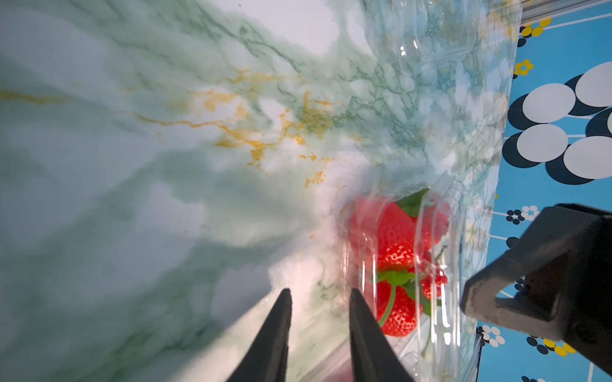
Operator: Could you tell me the width of the strawberry at (400, 321), in mm? Leave out the unit.
Robot: 22
Operator: Give the true size of the strawberry at (400, 321) along its longest axis. [mm] Leave out the unit.
Robot: 31
Operator: How far away from the viewer does the strawberry at (400, 321) sit, in mm? Leave out the unit.
Robot: 123
